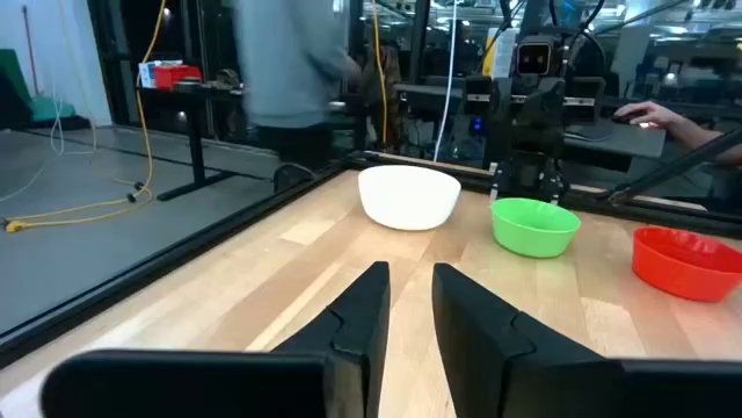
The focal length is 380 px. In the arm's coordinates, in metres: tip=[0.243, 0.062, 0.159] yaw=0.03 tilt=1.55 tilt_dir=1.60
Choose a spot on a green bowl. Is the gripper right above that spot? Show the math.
Green bowl: pixel (524, 237)
Going straight down, the gripper lands: below the image
Gap right in the image: about 0.201 m
Gap up in the image: about 0.353 m
Image right, in the arm's axes = (cos(yaw), sin(yaw)) = (cos(0.03), sin(0.03)) = (1.000, 0.030)
Image up, in the arm's axes = (-sin(yaw), cos(yaw)) = (-0.030, 1.000)
Move = gap right * image right + gap up * image up = 0.201 * (1.000, 0.030) + 0.353 * (-0.030, 1.000) = (0.190, 0.359) m
Goal = tip + move = (0.243, 0.062) + (0.190, 0.359) = (0.433, 0.421) m
Length of the move = sqrt(0.190^2 + 0.359^2) = 0.406 m
Lined up (within 0.02 m)? 0.406 >= 0.02, so no
